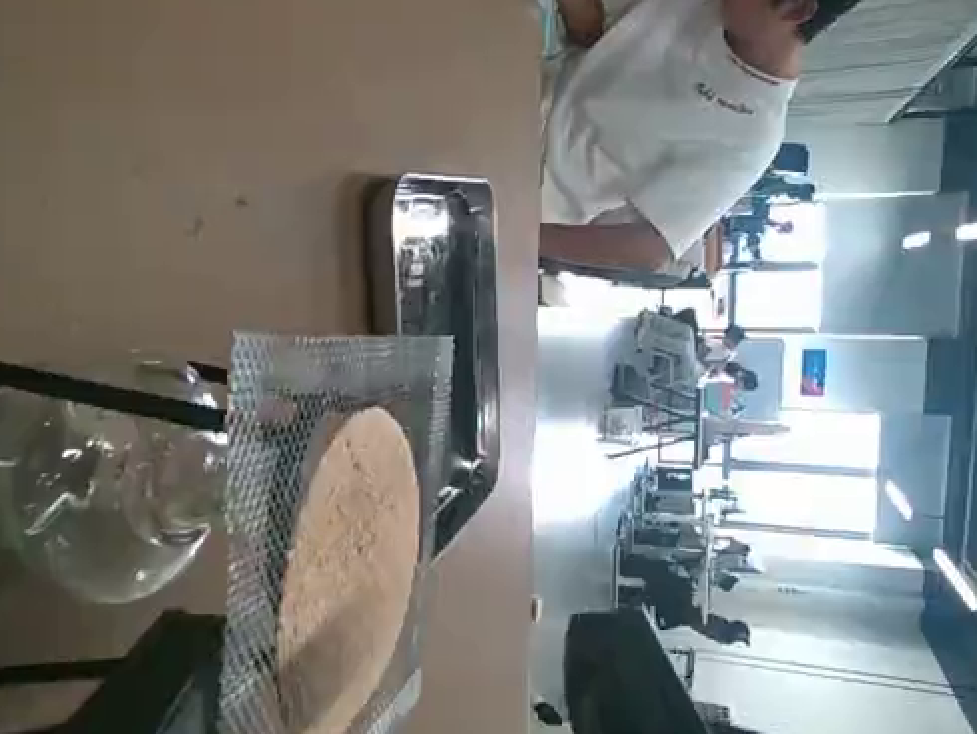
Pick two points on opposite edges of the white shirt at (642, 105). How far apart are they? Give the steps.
True size ≈ 41.0 cm
Endpoints: (596, 41), (721, 215)
Size in the image = sqrt((721 - 596)^2 + (215 - 41)^2) = 214 px
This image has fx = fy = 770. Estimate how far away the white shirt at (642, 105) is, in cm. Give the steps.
Distance = focal length * true size / size in the image = 770 * 41.0 / 214 = 147.5 cm
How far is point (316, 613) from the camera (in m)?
0.178
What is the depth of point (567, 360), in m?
4.747
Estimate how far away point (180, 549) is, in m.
0.234
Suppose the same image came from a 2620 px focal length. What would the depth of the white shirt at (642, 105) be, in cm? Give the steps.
Distance = focal length * true size / size in the image = 2620 * 41.0 / 214 = 502.0 cm
